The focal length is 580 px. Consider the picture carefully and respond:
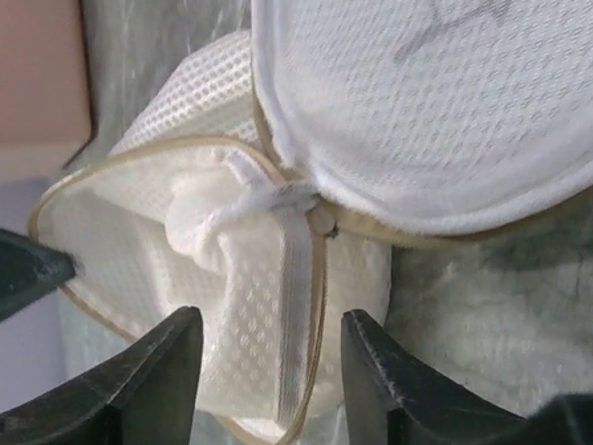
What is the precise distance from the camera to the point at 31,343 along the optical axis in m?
0.737

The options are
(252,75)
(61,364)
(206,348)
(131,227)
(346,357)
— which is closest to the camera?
(346,357)

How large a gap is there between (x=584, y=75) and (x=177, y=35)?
0.252m

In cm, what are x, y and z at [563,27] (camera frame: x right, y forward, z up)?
(5.9, 12.8, 4.3)

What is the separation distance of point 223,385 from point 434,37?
115 millimetres

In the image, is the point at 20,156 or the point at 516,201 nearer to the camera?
the point at 516,201

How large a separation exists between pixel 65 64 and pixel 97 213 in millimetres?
262

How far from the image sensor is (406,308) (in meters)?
0.183

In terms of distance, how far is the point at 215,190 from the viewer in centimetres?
20.4

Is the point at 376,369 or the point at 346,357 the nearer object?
the point at 376,369

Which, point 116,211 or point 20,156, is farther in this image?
point 20,156

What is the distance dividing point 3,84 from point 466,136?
412 mm

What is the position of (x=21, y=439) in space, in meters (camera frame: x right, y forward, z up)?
(-0.031, 0.063, -0.024)

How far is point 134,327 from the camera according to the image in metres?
0.279

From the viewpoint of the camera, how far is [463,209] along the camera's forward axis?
13.4 cm

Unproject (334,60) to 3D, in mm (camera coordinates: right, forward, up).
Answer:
(12, 181, 50)

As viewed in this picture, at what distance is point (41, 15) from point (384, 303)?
418 mm

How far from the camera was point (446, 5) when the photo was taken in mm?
156

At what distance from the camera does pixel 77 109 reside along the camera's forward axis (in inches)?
19.09

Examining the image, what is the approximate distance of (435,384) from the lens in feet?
0.293

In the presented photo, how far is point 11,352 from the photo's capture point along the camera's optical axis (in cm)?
72.6

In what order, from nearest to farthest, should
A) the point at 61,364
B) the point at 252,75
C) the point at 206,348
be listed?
1. the point at 206,348
2. the point at 252,75
3. the point at 61,364

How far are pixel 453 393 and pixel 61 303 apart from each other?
737 mm
